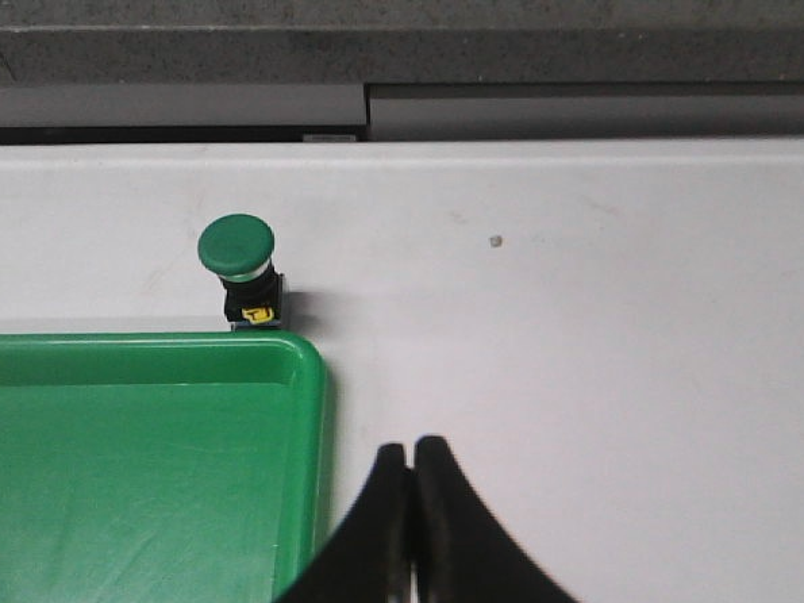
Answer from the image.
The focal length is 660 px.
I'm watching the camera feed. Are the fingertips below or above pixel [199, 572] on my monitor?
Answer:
above
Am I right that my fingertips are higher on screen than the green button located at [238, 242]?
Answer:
no
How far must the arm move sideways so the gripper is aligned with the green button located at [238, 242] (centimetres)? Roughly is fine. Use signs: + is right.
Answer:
-9
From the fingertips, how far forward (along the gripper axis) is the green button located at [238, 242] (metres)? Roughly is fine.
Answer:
0.23
